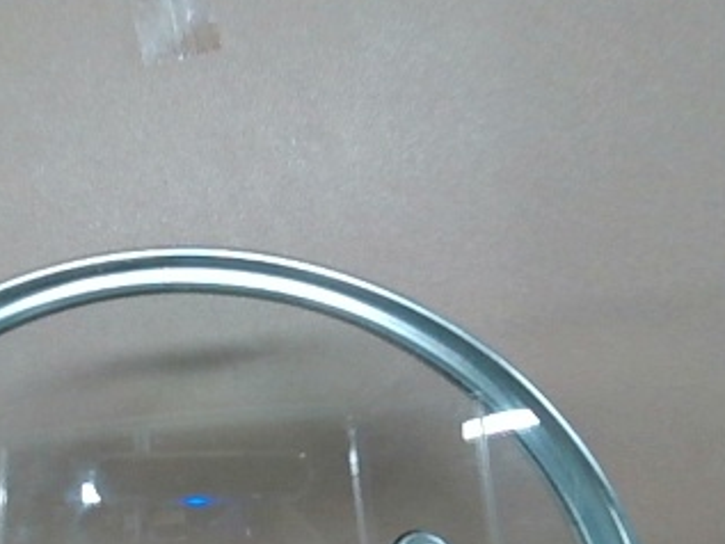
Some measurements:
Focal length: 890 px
From where the picture was taken, the brown tabletop located at (691, 74) is about 0.282 m away.
Between point (527, 414) and point (83, 421), the more distant from the lens is point (83, 421).
The estimated distance from the brown tabletop located at (691, 74) to point (636, 513) is 0.131 m.
